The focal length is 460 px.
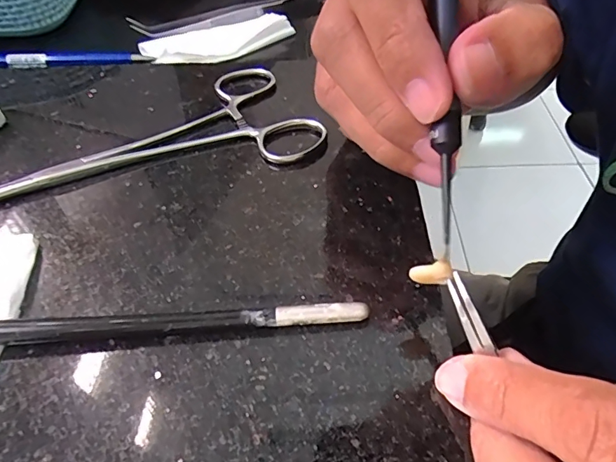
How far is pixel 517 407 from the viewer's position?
0.103 metres

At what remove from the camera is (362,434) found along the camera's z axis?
123 millimetres

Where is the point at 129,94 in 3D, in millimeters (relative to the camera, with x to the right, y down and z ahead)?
(-91, -70, 239)

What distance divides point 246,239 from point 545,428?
0.111 metres

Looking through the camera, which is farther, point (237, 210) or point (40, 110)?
point (40, 110)

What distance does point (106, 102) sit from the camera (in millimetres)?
233

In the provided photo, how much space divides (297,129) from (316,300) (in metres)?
0.092

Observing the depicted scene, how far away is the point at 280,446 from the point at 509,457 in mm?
56

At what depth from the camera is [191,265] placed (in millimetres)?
164

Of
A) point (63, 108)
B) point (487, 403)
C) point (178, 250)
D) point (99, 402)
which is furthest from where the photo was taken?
point (63, 108)

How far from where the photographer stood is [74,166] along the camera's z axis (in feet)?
0.648

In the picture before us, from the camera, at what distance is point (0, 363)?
0.141m

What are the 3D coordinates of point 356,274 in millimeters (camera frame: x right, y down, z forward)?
(17, 15, 157)

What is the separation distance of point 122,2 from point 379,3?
35.6 centimetres

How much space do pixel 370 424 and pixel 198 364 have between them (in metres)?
0.053

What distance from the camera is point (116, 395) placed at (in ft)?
0.441

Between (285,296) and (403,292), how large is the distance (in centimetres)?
3.9

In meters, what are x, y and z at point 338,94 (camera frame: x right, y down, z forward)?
(0.010, -0.044, 0.148)

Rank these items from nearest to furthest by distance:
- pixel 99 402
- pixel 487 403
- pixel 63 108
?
pixel 487 403 < pixel 99 402 < pixel 63 108

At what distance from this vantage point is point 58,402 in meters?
0.134

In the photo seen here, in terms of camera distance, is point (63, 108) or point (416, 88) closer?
point (416, 88)

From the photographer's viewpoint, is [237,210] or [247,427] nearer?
[247,427]

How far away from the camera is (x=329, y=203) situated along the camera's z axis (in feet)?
0.592
